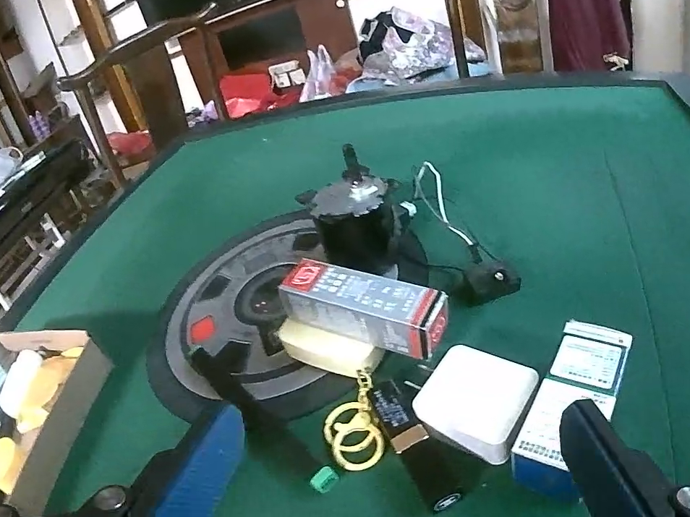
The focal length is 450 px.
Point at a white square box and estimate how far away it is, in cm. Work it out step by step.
Position in the image: (474, 403)
Edge pixels: (453, 445), (492, 354)
Size in pixels = √((492 - 453)² + (445 - 354)²) = 99 px
Actual size ≈ 4.8 cm
Distance = focal length · actual size / size in pixels = 450 · 4.8 / 99 = 21.8 cm
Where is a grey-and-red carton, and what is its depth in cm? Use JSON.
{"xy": [366, 309], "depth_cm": 23.1}
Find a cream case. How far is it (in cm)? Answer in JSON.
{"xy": [335, 354], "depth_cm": 24.8}
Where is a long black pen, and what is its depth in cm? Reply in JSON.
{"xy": [260, 406], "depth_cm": 25.0}
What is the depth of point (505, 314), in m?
0.266
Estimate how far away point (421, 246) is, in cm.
33.2
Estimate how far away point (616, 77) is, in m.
0.522
